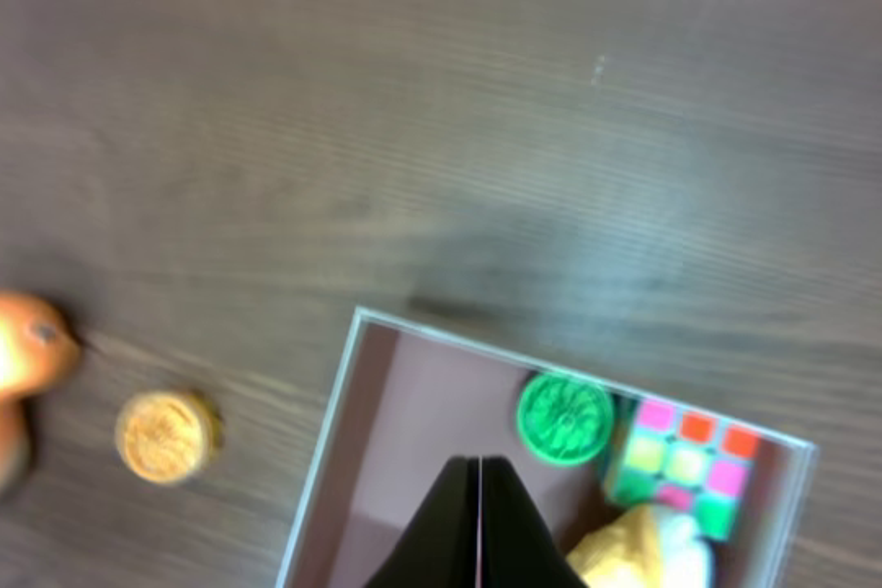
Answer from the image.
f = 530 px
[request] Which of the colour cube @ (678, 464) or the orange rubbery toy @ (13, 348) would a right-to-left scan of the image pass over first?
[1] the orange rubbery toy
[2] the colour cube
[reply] 2
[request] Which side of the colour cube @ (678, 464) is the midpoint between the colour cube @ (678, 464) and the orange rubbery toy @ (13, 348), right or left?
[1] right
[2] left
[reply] 2
